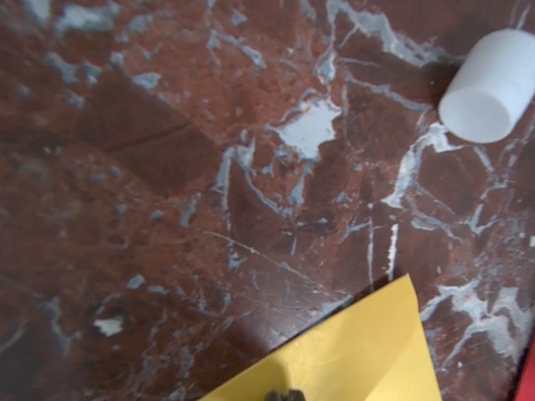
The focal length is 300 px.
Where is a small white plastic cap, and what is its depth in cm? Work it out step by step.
Pixel: (500, 76)
Edge pixels: (462, 65), (527, 105)
Apparent size = sqrt((527 - 462)^2 + (105 - 65)^2) = 76 px
Physical size: about 2.3 cm
Distance = focal length * physical size / apparent size = 300 * 2.3 / 76 = 9.1 cm
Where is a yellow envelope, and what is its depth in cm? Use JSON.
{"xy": [357, 363], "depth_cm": 10.7}
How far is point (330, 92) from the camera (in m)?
0.093
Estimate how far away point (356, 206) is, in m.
0.101
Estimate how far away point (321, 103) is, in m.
0.092
